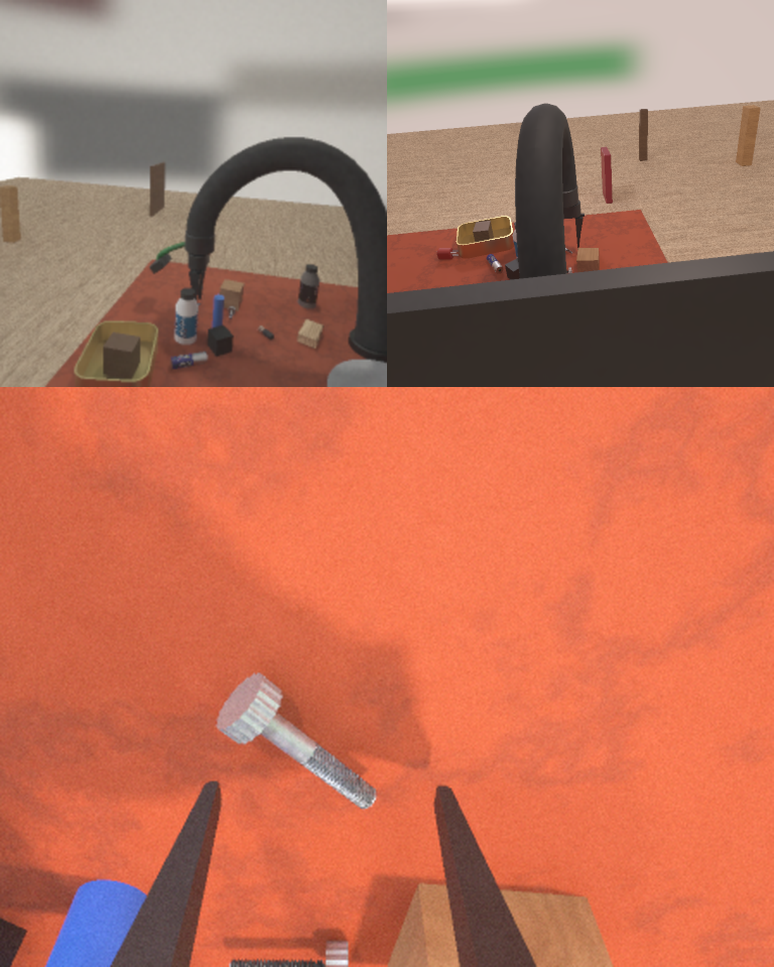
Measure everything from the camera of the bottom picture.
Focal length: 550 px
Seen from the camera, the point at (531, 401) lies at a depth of 9.1cm.
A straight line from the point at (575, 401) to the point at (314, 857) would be 12.3cm long.
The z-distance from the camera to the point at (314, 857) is 15.4cm.
